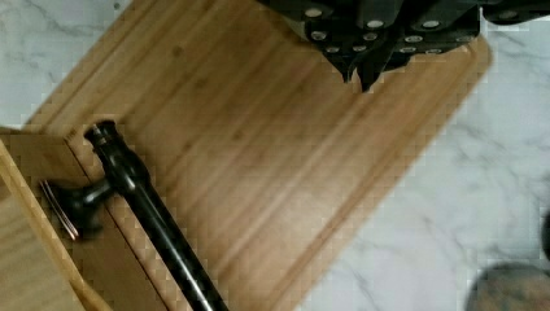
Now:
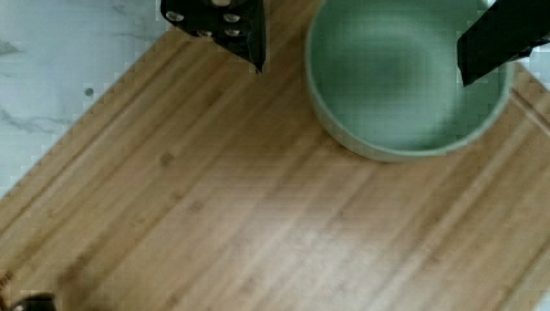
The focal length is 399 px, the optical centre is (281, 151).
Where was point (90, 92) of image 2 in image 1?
[117, 6]
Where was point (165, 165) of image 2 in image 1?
[176, 55]
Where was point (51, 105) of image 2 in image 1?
[89, 16]
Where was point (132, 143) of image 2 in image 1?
[152, 40]
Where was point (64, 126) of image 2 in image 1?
[99, 31]
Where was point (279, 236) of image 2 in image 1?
[258, 102]
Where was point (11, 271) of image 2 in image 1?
[74, 128]
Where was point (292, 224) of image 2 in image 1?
[267, 94]
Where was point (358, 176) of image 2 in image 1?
[312, 60]
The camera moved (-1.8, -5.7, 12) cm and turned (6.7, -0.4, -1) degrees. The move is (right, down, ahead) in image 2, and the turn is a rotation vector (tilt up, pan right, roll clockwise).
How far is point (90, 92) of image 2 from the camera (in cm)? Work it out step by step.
Same point in image 1: (117, 6)
Lens distortion: small
With the camera's turn undone = (117, 6) rotated by (-6.7, 0.4, 1) degrees = (128, 55)
Disparity in x = 128 - 90 = 38 px
Pixels from centre = 128 - 281 = -153 px
Depth = (focal length * move right - pixels from centre * move ahead) / disparity = (399 * (-1.8) - (-153) * 12) / 38 = (-718.2 - (-1836)) / 38 = 1117.8 / 38 = 29.4 cm
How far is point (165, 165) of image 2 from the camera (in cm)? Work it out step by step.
Same point in image 1: (176, 55)
Lens distortion: small
With the camera's turn undone = (176, 55) rotated by (-6.7, 0.4, 1) degrees = (182, 102)
Disparity in y = 102 - 165 = -63 px
Pixels from centre = 102 - 151 = -49 px
Depth = (focal length * move down - pixels from centre * move ahead) / disparity = (399 * (-5.7) - (-49) * 12) / (-63) = (-2274.3 - (-588)) / (-63) = -1686.3 / (-63) = 26.8 cm
